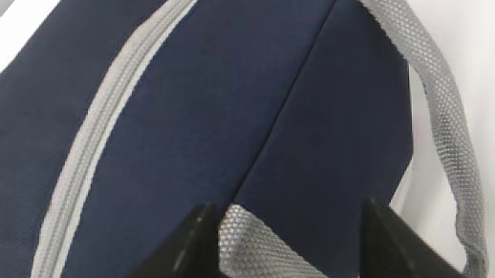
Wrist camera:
**Lateral offset, tool tip to the grey handle located at [443, 115]?**
0.072 meters to the right, approximately.

**What is the remaining forward travel for the fingers to reach the grey handle located at [443, 115]?**
Approx. 0.096 meters.

